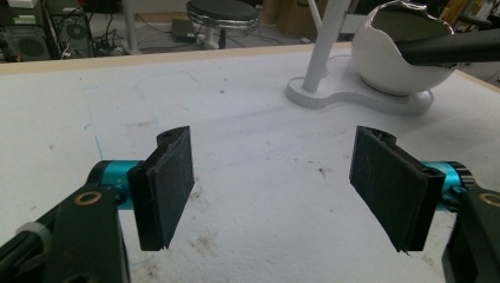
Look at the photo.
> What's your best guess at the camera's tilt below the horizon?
40 degrees
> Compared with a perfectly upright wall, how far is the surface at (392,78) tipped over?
24 degrees
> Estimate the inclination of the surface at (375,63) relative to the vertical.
15 degrees
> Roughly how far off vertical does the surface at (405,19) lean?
8 degrees
